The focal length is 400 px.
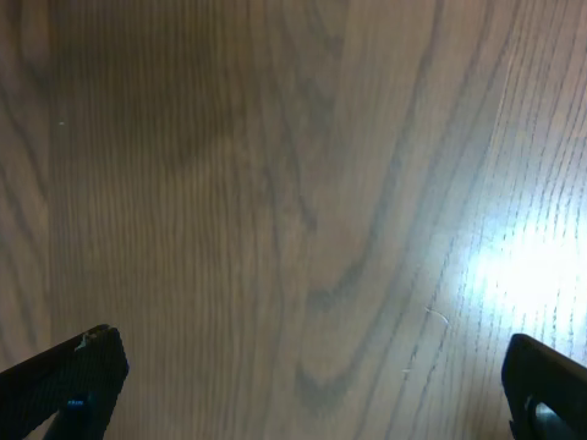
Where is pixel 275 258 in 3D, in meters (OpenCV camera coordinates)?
(-0.011, 0.025, 0.261)

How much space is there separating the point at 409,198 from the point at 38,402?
0.707ft

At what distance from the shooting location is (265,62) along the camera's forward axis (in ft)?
0.773

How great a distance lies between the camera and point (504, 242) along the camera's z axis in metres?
0.245

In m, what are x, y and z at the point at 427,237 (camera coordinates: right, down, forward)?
(0.085, 0.011, 0.249)

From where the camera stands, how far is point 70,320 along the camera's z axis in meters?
0.285

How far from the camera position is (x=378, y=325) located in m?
0.265

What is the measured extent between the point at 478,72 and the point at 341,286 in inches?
6.09

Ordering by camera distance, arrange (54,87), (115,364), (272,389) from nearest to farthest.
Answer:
(115,364) → (54,87) → (272,389)

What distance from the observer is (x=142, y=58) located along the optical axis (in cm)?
24.2

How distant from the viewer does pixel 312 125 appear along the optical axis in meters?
0.241

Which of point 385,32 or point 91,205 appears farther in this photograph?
point 91,205

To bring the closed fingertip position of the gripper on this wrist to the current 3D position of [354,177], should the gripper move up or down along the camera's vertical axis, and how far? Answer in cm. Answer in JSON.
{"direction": "up", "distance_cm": 6.1}

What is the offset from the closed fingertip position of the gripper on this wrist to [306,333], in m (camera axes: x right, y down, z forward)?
(0.006, 0.043, 0.176)

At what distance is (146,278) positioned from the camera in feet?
0.895

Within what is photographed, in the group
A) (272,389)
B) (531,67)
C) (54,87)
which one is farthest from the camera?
(272,389)

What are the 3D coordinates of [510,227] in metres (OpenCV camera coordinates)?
(0.136, 0.005, 0.243)

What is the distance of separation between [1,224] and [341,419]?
0.272 m

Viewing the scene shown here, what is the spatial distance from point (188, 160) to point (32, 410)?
0.198 metres

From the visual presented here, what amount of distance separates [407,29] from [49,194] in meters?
0.249

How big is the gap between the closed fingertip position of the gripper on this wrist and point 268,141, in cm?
17.3

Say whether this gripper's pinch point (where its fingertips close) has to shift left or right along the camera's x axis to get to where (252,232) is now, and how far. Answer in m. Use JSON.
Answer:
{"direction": "left", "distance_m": 0.030}

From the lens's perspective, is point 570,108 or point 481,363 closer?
point 570,108

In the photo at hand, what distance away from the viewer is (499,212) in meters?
0.242

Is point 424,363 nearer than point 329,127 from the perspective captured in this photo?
No

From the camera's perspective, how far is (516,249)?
0.806ft

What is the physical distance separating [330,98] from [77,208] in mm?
180
